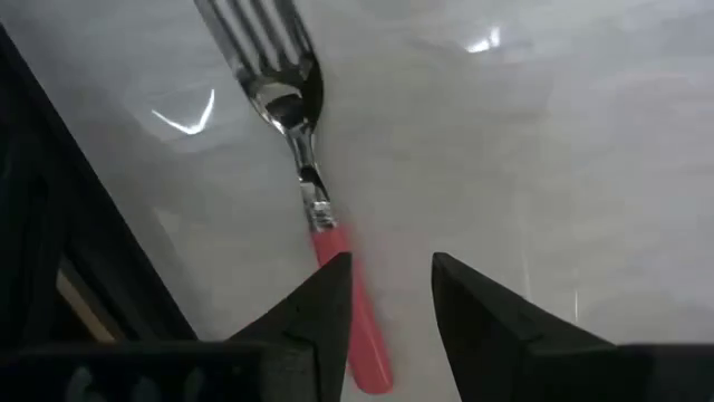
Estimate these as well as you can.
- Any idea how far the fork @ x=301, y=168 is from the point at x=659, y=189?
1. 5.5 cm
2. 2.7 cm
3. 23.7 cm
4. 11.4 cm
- 4. 11.4 cm
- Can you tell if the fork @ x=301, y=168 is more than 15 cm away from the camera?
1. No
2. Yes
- 1. No
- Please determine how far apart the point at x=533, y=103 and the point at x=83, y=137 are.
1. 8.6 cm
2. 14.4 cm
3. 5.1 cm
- 2. 14.4 cm
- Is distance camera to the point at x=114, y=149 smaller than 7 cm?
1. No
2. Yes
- 1. No
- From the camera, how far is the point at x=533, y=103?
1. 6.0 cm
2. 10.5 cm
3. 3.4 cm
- 2. 10.5 cm
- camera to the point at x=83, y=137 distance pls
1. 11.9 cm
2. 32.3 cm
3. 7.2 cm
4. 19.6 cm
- 1. 11.9 cm
